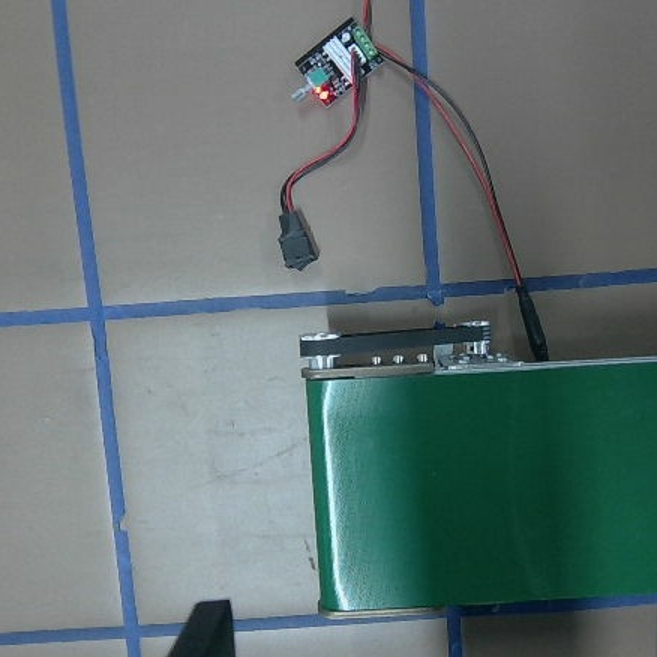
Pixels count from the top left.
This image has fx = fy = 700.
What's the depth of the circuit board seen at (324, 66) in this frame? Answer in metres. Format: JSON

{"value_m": 0.466}

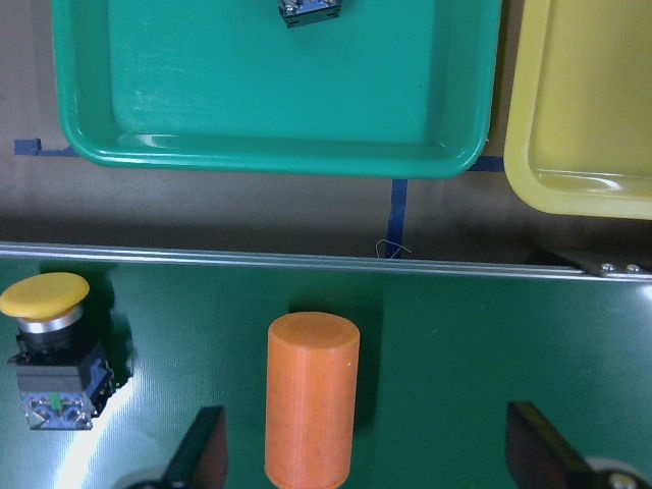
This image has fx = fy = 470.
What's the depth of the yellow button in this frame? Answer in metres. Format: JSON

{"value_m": 0.226}

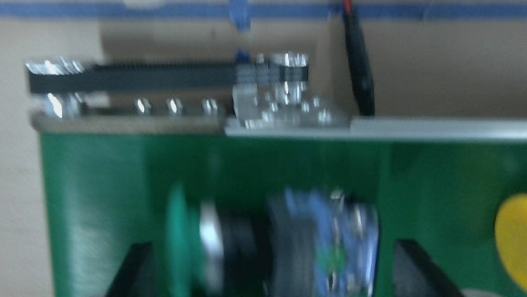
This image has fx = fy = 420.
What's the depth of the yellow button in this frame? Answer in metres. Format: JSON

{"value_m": 0.181}

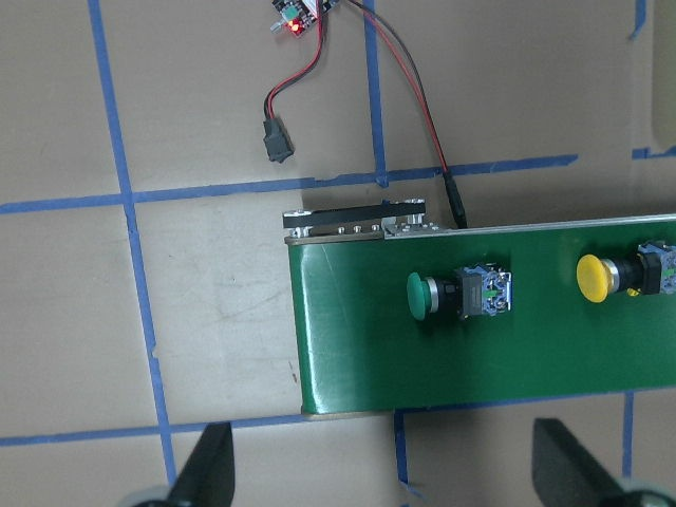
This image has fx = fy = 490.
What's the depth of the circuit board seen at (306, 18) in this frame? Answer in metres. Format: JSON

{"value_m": 0.428}

